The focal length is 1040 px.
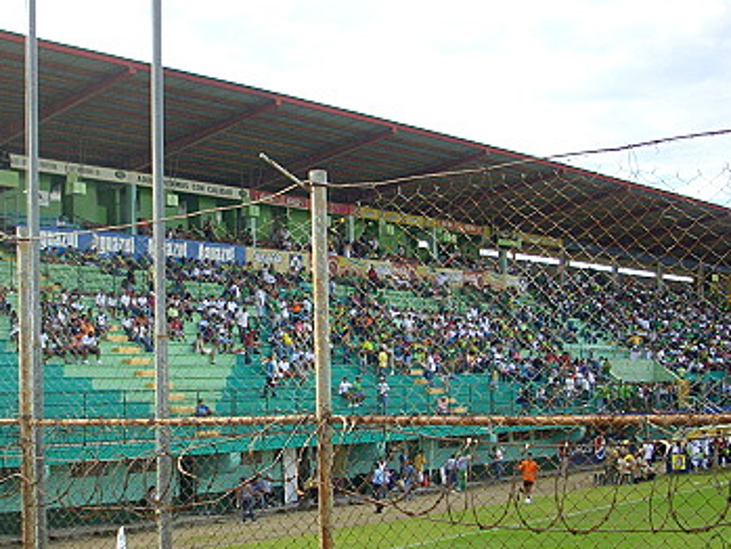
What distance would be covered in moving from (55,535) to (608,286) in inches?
663

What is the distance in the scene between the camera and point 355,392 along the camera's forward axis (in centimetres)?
2409

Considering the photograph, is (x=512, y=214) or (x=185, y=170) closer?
(x=512, y=214)

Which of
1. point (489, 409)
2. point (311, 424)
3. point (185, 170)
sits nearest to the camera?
point (311, 424)

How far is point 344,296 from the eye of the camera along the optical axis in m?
22.5

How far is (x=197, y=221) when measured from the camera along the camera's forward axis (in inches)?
1433

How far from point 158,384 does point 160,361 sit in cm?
23

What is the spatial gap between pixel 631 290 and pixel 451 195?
156 inches

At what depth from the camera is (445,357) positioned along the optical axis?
19.1 m

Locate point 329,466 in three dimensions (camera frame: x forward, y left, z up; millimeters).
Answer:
(5213, 180, -967)

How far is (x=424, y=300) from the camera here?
54.0 ft

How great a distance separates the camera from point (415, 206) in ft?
28.7

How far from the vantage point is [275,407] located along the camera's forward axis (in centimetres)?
2722

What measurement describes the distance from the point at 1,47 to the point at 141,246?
808cm

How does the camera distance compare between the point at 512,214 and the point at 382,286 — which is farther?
the point at 382,286

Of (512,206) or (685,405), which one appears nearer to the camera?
(512,206)

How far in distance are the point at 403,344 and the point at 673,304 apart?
950 centimetres

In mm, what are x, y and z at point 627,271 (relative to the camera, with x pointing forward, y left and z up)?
(10184, -2507, 26)

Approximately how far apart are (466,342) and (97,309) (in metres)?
13.4

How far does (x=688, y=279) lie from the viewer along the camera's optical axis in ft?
33.3

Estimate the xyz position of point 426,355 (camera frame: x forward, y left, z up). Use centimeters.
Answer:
(2010, -116, -156)

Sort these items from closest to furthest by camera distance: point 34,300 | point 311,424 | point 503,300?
point 311,424, point 34,300, point 503,300

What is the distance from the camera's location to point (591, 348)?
15.4 metres
